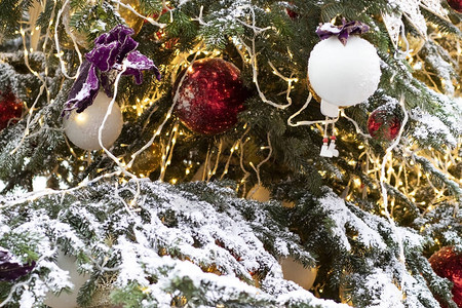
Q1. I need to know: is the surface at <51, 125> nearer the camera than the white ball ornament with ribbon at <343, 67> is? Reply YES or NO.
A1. NO

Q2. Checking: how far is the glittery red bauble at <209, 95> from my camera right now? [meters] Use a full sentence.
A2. The estimated depth of the glittery red bauble at <209, 95> from the camera is 1.495 m.

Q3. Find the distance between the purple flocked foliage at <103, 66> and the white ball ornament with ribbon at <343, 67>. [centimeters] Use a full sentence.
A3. Taking depth into account, the purple flocked foliage at <103, 66> and the white ball ornament with ribbon at <343, 67> are 31.0 cm apart.

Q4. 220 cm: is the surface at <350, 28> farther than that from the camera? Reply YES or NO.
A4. NO

